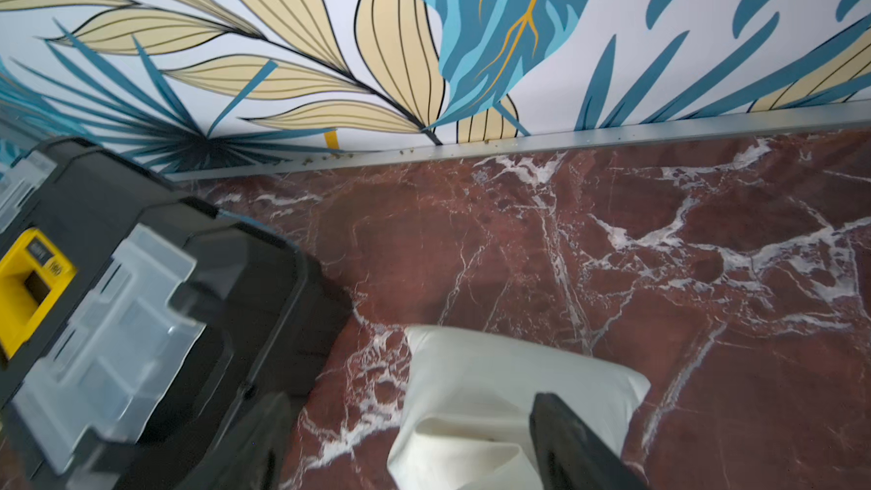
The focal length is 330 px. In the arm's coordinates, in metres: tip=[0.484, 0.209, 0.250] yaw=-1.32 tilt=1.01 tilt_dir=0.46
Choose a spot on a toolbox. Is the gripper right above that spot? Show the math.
Toolbox: pixel (150, 323)
Where the gripper would land: (479, 416)
Gap right in the picture ~ -0.190 m
Gap up in the picture ~ 0.047 m
Picture right, in the arm's axes = (cos(yaw), sin(yaw)) = (cos(-1.32), sin(-1.32)) = (0.248, -0.969)
Picture up, in the arm's axes = (-sin(yaw), cos(yaw)) = (0.969, 0.248)
Move = gap right * picture right + gap up * picture up = -0.190 * (0.248, -0.969) + 0.047 * (0.969, 0.248) = (-0.002, 0.196) m
Target = tip + move = (0.484, 0.209) + (-0.002, 0.196) = (0.482, 0.405) m
Distance to move = sqrt((-0.002)**2 + 0.196**2) = 0.196 m
Lined up (within 0.02 m)? 0.196 >= 0.02, so no
